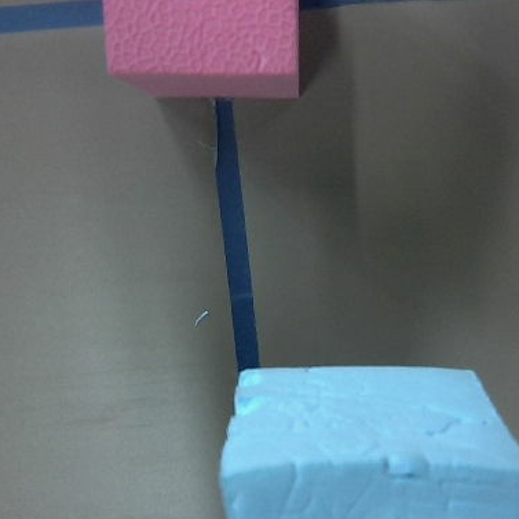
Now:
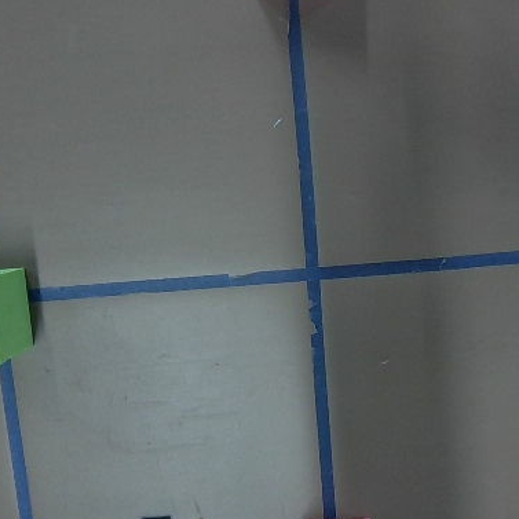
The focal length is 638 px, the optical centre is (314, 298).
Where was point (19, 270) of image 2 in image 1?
out of view
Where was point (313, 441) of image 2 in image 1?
out of view
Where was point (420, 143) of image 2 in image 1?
[447, 348]
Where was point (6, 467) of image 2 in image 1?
out of view
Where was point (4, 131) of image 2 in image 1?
out of view
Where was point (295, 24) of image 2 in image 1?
[228, 149]
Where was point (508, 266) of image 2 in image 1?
out of view
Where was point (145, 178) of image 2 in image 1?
out of view
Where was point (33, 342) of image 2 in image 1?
out of view
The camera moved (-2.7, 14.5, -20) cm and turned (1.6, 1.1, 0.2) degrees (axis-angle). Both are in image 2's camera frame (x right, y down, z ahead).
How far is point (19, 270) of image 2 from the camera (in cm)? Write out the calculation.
Same point in image 1: out of view, so can't triangulate
Depth ≈ 46.8 cm
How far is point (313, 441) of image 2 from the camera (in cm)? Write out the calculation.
Same point in image 1: out of view, so can't triangulate
Depth ≈ 50.6 cm
